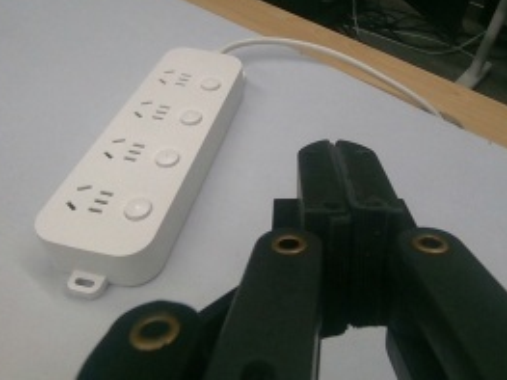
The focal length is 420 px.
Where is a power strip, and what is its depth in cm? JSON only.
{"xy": [112, 217], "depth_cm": 23.5}
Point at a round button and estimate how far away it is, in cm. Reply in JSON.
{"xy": [137, 209], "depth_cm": 23.9}
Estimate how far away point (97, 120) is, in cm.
33.5
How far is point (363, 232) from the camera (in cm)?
7.8
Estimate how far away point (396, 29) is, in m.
2.028
